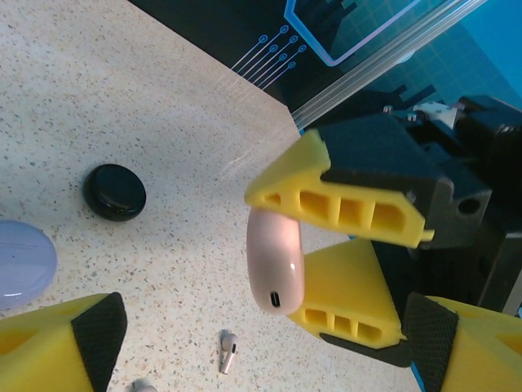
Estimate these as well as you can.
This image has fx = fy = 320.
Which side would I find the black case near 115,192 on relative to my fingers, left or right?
left
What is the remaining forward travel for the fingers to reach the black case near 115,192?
0.149 metres
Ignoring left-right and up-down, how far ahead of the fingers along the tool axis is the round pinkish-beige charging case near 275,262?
0.024 metres
